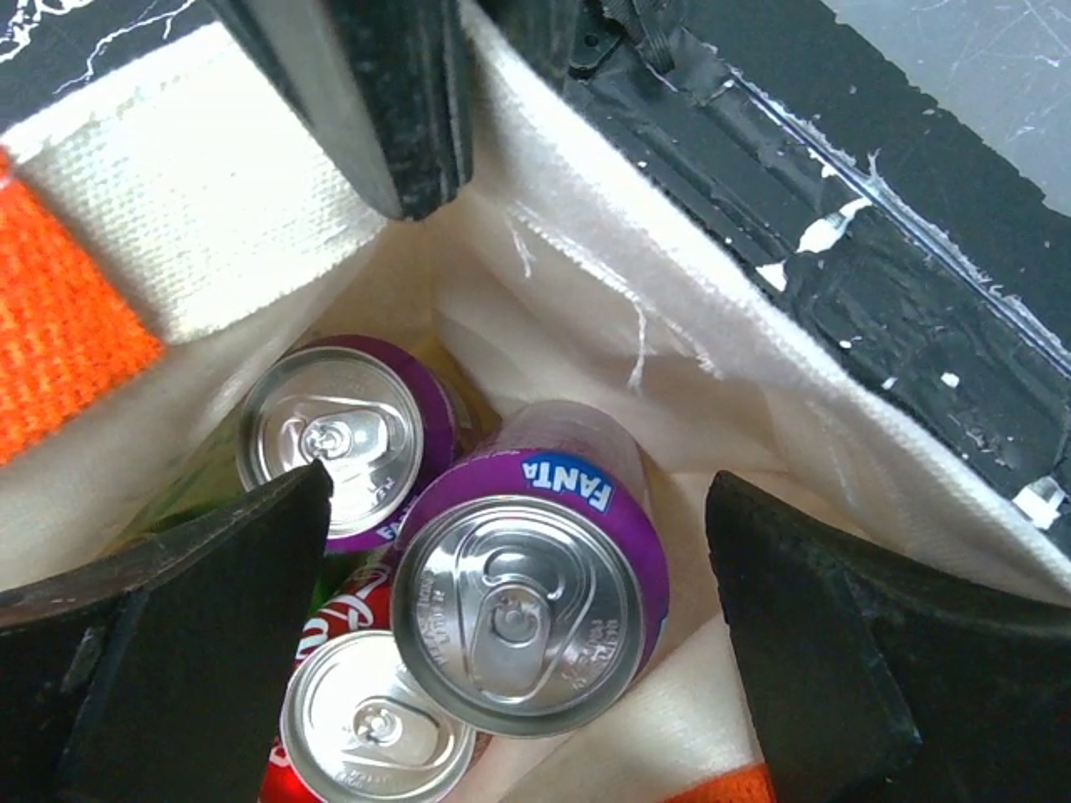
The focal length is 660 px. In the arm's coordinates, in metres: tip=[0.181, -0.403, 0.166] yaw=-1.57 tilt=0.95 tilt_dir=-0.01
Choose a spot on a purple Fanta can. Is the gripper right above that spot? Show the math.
Purple Fanta can: at (529, 598)
Spot straight below the gripper: (515, 489)
Gap right in the picture ≈ 0.003 m
Gap up in the picture ≈ -0.021 m
Picture right, in the arm's axes = (cos(yaw), sin(yaw)) = (cos(-1.57), sin(-1.57)) = (0.001, -1.000)
Picture up, in the arm's axes = (-sin(yaw), cos(yaw)) = (1.000, 0.001)
Move = gap right * picture right + gap up * picture up = 0.003 * (0.001, -1.000) + (-0.021) * (1.000, 0.001) = (-0.021, -0.003) m
Target = tip + move = (0.181, -0.403) + (-0.021, -0.003) = (0.160, -0.406) m
Length of the move = sqrt((-0.021)^2 + (-0.003)^2) = 0.021 m
Lined up (within 0.02 m)? 0.021 >= 0.02, so no
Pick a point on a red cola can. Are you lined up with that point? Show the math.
Red cola can: at (358, 606)
Spot straight below the gripper: (515, 489)
Gap right in the picture ≈ -0.044 m
Gap up in the picture ≈ -0.035 m
Picture right, in the arm's axes = (cos(yaw), sin(yaw)) = (cos(-1.57), sin(-1.57)) = (0.001, -1.000)
Picture up, in the arm's axes = (-sin(yaw), cos(yaw)) = (1.000, 0.001)
Move = gap right * picture right + gap up * picture up = -0.044 * (0.001, -1.000) + (-0.035) * (1.000, 0.001) = (-0.035, 0.044) m
Target = tip + move = (0.181, -0.403) + (-0.035, 0.044) = (0.146, -0.359) m
Length of the move = sqrt((-0.035)^2 + 0.044^2) = 0.056 m
Lined up (within 0.02 m)? 0.056 >= 0.02, so no
